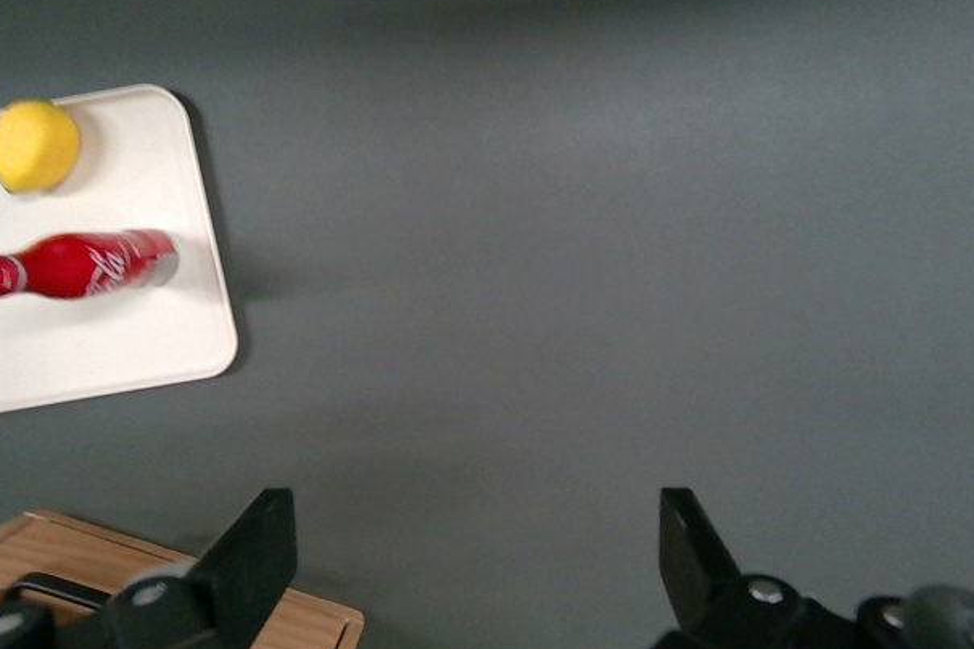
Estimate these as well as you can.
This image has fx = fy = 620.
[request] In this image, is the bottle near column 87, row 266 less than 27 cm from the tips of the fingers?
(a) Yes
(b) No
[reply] (b) No
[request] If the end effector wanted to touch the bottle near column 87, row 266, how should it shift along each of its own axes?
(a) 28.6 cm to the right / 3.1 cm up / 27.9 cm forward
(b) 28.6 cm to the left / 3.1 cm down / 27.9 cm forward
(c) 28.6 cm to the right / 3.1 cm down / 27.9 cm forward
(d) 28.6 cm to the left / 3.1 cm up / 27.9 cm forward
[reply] (d) 28.6 cm to the left / 3.1 cm up / 27.9 cm forward
